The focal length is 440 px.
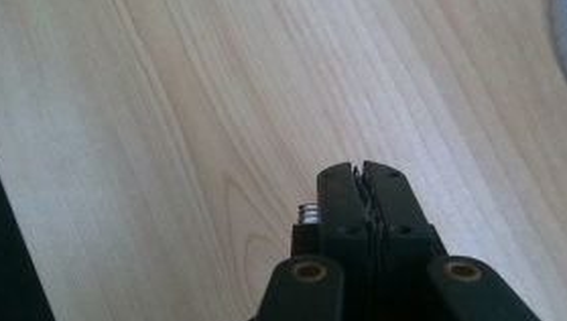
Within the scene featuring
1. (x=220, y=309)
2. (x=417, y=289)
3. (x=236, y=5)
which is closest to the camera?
(x=417, y=289)

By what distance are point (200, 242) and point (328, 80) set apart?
0.325 ft

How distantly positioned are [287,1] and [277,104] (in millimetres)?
53

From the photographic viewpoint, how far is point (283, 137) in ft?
0.704

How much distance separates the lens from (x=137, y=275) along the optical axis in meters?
0.211

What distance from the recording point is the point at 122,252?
0.700ft

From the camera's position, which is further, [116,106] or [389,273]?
[116,106]

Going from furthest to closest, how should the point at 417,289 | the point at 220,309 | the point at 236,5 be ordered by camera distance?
the point at 236,5 → the point at 220,309 → the point at 417,289

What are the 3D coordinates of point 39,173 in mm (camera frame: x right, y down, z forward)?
(-117, 7, 222)

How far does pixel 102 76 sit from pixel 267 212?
106 millimetres

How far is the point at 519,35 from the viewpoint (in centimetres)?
21.1

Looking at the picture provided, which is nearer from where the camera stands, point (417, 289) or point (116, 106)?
point (417, 289)

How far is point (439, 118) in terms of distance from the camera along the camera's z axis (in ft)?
0.685

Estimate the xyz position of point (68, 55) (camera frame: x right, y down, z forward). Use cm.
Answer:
(-10.6, -5.2, 23.0)

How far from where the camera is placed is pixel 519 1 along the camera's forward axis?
21.4cm

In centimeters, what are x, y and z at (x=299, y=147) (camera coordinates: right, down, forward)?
(0.8, -0.6, 21.3)

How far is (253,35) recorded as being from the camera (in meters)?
0.223

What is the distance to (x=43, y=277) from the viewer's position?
0.705ft

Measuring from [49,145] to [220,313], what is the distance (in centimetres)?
11.6

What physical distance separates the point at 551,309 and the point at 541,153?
7.3cm

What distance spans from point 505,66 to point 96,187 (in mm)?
207

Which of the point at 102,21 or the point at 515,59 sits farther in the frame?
the point at 102,21

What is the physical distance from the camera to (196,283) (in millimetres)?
208
